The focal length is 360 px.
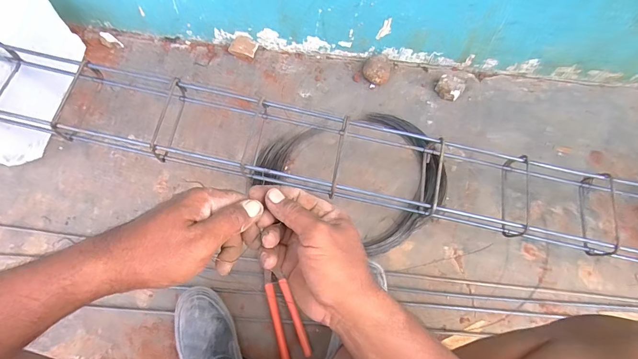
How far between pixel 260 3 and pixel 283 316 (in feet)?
2.25

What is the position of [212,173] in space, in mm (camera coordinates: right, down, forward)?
(-253, -13, 846)

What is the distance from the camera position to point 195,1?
84.1 centimetres

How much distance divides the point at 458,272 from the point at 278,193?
55.8cm

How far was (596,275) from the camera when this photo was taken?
0.76 m

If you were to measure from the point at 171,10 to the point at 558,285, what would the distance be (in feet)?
3.53

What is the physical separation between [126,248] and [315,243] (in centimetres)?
14.7

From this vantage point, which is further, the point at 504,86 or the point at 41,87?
the point at 504,86

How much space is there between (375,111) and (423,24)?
22.3 centimetres

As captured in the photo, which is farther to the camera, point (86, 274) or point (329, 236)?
point (329, 236)

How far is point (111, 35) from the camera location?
957 mm

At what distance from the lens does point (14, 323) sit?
234mm

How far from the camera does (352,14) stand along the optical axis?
0.81m

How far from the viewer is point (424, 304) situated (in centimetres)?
73.5

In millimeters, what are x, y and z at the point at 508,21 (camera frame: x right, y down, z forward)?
(412, -342, 774)

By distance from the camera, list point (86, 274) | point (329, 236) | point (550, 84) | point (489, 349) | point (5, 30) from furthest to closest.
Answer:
1. point (550, 84)
2. point (5, 30)
3. point (489, 349)
4. point (329, 236)
5. point (86, 274)

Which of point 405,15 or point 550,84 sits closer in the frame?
point 405,15

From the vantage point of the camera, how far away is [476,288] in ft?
2.44

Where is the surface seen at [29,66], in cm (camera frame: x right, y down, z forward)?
(-58.8, -23.0, 72.7)

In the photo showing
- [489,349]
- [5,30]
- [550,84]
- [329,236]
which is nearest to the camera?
[329,236]

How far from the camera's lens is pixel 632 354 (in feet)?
1.16

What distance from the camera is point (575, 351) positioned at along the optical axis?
0.38m

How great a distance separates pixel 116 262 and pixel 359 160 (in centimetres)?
64.0
